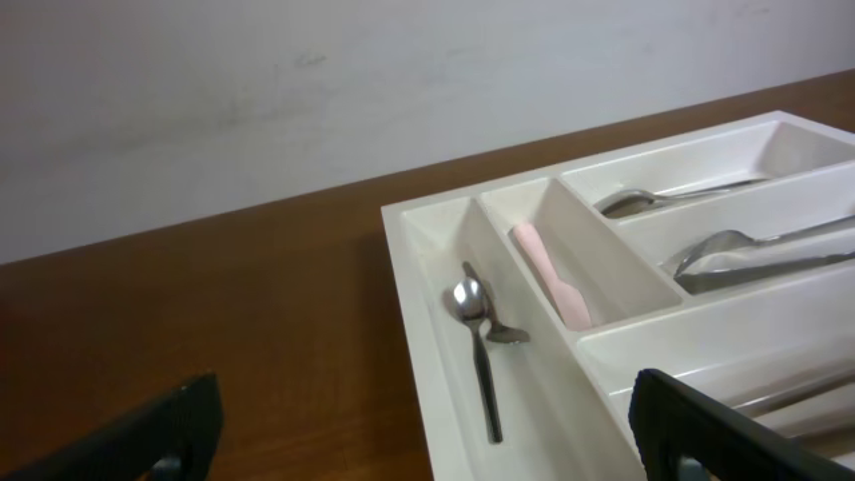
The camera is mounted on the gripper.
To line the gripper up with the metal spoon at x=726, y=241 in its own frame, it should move 24.6 cm right and 8.4 cm down.
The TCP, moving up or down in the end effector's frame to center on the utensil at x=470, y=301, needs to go 12.2 cm down.
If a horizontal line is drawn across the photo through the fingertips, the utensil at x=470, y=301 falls above it.
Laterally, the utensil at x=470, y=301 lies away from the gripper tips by 3.4 cm right.
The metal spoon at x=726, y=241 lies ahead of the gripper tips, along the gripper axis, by 25.0 cm.
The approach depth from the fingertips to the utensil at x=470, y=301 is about 21.7 cm.
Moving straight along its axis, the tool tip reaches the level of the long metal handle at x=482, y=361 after 17.2 cm.
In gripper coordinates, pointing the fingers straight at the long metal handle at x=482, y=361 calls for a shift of 3.9 cm right and 14.3 cm down.
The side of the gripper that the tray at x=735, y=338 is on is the right.
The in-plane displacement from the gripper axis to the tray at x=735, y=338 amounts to 19.5 cm right and 10.3 cm down.
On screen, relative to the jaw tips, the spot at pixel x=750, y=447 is lower.
